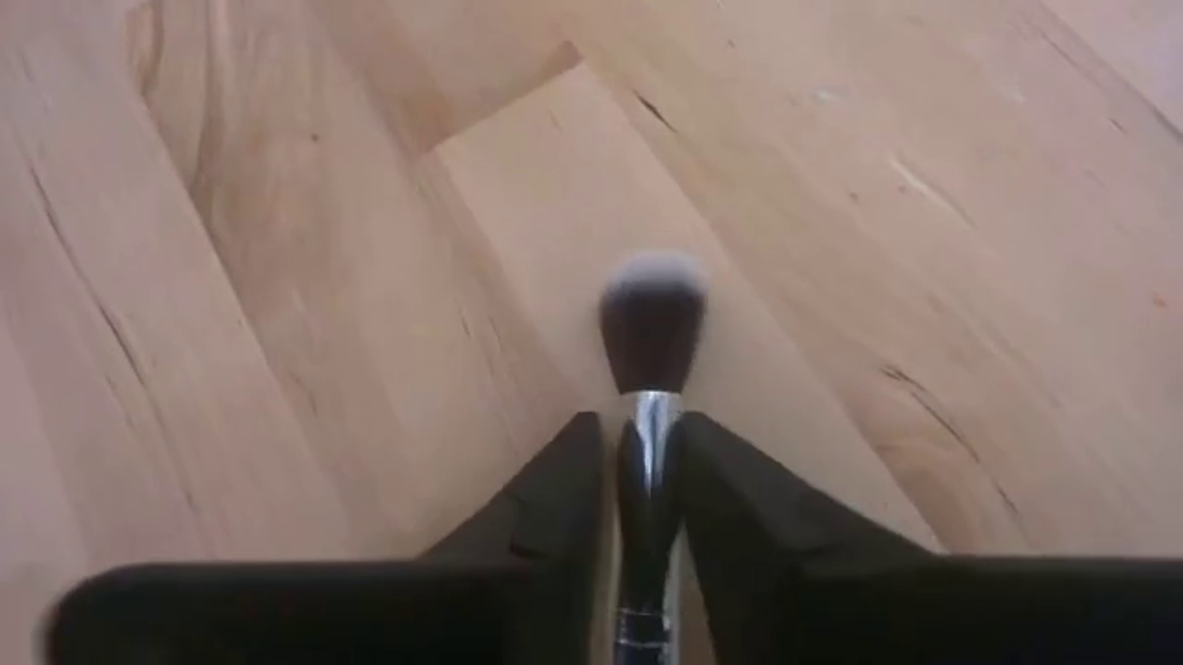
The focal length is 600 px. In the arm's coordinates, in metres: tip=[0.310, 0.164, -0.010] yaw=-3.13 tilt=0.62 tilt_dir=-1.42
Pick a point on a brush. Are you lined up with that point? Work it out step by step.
Brush: pixel (651, 342)
Where the gripper would land if it went straight down: (644, 438)
Gap right in the image ≈ 0.002 m
Gap up in the image ≈ 0.016 m
Image right, in the arm's axes = (cos(yaw), sin(yaw)) = (cos(-3.13), sin(-3.13)) = (-1.000, -0.012)
Image up, in the arm's axes = (-sin(yaw), cos(yaw)) = (0.012, -1.000)
Move = gap right × image right + gap up × image up = 0.002 × (-1.000, -0.012) + 0.016 × (0.012, -1.000) = (-0.002, -0.016) m
Target = tip + move = (0.310, 0.164) + (-0.002, -0.016) = (0.308, 0.148) m
Length of the move = √((-0.002)² + (-0.016)²) = 0.016 m
Lined up (within 0.02 m)? 0.016 < 0.02, so yes
